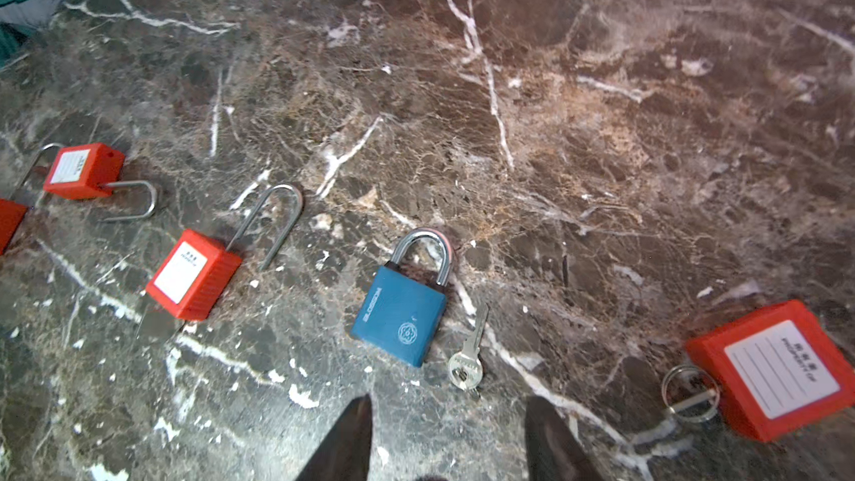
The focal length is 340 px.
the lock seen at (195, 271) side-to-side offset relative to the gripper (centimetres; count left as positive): 15.9
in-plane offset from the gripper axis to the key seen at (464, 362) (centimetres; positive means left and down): [-1.2, 6.1]
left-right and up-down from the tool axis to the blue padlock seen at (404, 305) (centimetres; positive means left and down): [2.1, 3.6]
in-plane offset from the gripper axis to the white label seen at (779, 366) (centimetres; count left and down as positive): [-14.0, 2.6]
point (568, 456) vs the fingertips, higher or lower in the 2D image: lower
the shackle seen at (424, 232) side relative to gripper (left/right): left
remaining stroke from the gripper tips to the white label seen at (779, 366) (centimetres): 3.7
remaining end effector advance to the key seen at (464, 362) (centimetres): 7.1
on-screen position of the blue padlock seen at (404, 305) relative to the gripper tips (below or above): above
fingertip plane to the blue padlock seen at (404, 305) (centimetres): 8.6
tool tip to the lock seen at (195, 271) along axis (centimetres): 12.3
